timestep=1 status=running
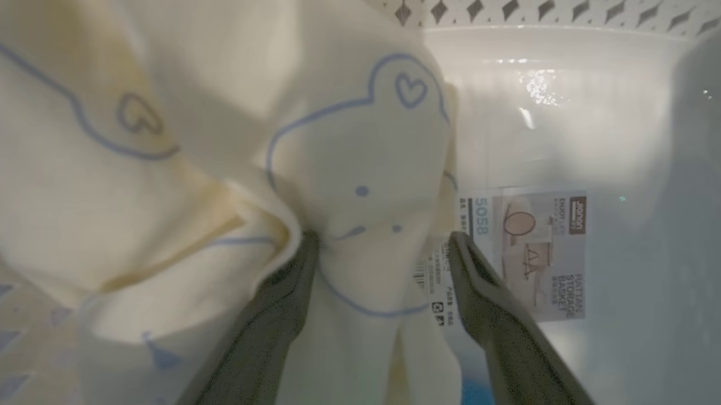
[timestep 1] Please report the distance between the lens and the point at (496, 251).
14.3 cm.
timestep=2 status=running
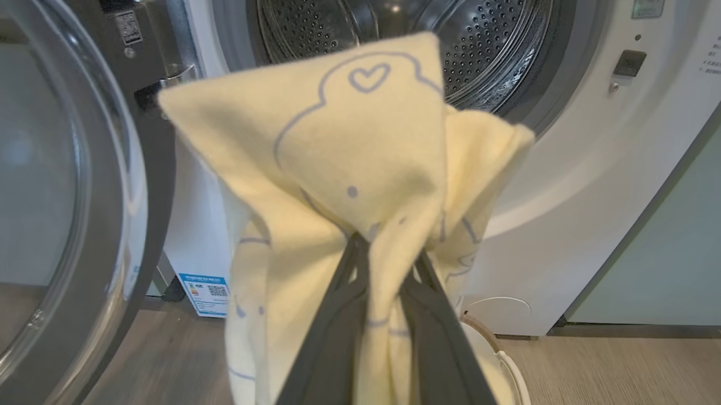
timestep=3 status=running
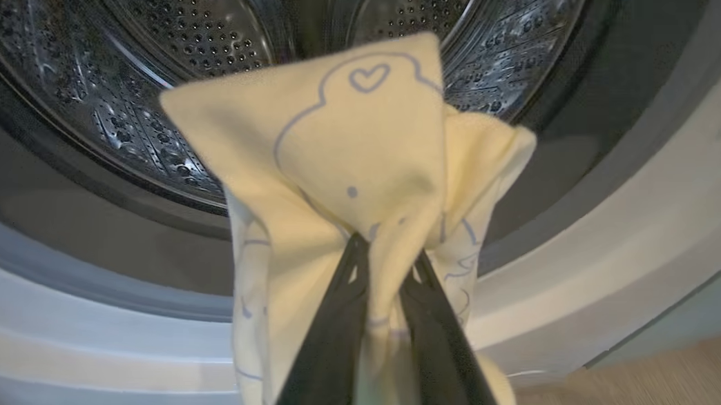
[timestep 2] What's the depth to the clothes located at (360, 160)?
8.1 cm.
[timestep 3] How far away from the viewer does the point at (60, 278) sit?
16.6 cm.
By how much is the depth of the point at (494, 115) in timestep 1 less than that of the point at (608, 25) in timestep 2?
13.0 cm.
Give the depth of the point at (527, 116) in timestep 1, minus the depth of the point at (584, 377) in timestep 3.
-35.8 cm.
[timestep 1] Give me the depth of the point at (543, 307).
14.6 cm.
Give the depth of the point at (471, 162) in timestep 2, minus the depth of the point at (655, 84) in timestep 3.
-2.7 cm.
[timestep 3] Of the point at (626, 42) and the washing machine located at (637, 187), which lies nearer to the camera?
The point at (626, 42).
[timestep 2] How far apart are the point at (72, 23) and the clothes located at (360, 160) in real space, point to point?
15.8 cm.
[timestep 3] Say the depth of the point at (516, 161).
9.7 cm.
